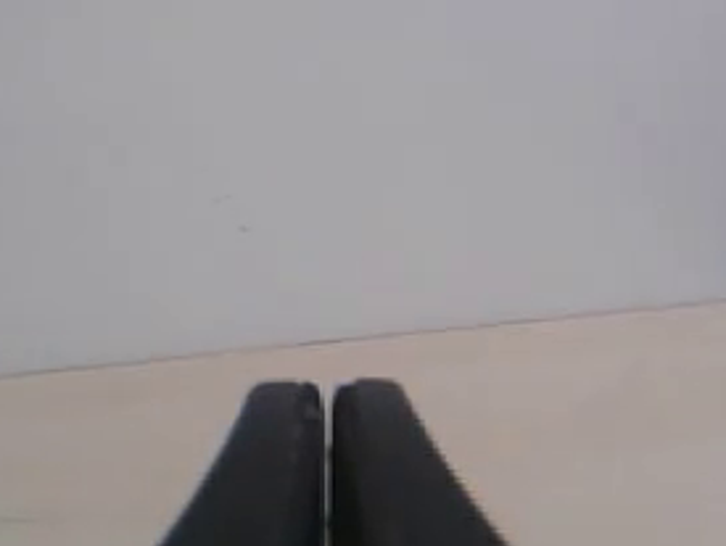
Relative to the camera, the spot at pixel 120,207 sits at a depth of 669 mm.
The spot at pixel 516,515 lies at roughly 608 mm from the camera.
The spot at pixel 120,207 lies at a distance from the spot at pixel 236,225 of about 62 mm.
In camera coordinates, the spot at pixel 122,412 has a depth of 682 mm.
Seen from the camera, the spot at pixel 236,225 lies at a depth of 686 mm.
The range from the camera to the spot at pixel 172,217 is 677 mm.
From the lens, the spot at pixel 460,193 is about 701 mm away.
